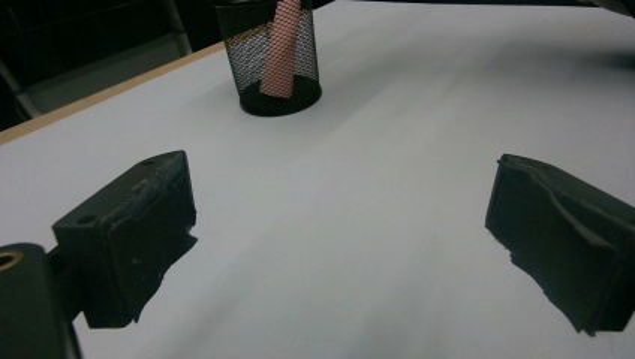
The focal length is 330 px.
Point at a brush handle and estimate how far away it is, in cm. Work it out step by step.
Position in the image: (280, 48)
Edges: (269, 46), (295, 49)
Size in the image = √((295 - 269)² + (49 - 46)²) = 26 px
True size ≈ 2.2 cm
Depth = focal length · true size / size in the image = 330 · 2.2 / 26 = 27.9 cm
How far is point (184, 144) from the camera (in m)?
0.282
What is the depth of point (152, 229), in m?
0.075
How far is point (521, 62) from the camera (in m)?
0.344
